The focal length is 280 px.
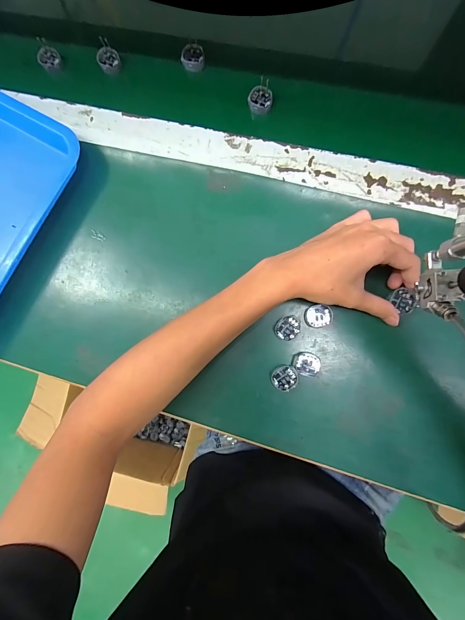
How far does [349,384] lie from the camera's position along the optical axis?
300 millimetres

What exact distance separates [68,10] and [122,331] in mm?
1415

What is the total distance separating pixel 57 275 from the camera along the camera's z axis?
347mm

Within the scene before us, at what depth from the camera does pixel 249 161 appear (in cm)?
32.9

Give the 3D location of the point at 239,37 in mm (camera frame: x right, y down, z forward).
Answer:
(21, -860, 866)

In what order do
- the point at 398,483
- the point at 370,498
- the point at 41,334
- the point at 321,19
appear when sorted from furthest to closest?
the point at 321,19 → the point at 370,498 → the point at 41,334 → the point at 398,483

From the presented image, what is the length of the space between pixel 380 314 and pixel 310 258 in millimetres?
98

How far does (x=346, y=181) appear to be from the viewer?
315 mm

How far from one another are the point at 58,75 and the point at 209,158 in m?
0.277

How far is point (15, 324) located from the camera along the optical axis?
1.135 feet

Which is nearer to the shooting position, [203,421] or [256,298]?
[256,298]

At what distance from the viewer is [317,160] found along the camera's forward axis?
32.0 cm

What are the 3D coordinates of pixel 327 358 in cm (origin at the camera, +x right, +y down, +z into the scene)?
(10.3, 5.3, 30.1)

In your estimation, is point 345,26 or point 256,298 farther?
point 345,26

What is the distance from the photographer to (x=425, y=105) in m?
0.319

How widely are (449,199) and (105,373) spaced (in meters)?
0.409

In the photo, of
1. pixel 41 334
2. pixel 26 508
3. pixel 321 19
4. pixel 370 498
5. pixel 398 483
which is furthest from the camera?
pixel 321 19

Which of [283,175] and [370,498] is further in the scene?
[370,498]

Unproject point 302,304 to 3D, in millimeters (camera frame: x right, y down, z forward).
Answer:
(76, -5, 298)

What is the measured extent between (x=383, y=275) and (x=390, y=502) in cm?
40.7

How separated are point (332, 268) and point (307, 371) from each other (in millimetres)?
114

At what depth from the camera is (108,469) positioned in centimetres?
24.7

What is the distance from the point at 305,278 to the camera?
0.261 metres
